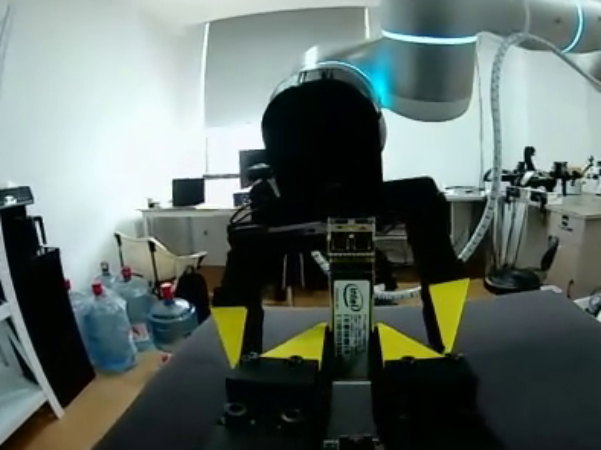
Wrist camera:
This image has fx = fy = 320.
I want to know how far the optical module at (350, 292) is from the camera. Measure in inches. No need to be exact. 4 inches
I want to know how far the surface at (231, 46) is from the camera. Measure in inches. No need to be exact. 110 inches
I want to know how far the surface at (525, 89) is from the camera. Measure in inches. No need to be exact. 89 inches
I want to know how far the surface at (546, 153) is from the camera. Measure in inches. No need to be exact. 90 inches
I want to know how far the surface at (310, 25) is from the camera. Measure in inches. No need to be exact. 103 inches
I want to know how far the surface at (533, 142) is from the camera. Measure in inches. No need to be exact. 91 inches
